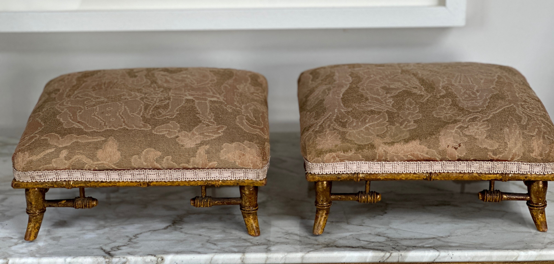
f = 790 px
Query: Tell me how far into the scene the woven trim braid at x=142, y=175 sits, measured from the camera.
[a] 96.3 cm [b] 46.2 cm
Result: a
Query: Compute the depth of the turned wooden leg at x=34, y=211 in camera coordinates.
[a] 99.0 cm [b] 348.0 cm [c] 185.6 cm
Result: a
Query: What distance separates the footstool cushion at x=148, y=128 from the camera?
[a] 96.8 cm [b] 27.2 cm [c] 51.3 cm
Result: a
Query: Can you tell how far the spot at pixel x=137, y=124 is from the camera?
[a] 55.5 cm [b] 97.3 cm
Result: b
